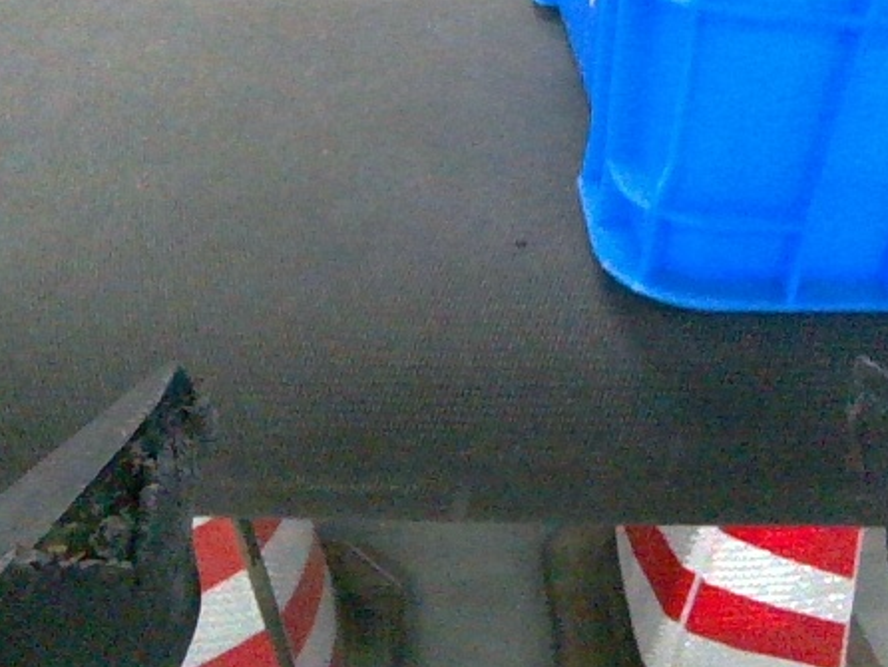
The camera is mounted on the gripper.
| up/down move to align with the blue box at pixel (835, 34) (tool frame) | Up: 0.012 m |
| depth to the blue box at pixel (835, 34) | 0.188 m |
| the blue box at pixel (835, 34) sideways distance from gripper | Right: 0.077 m |
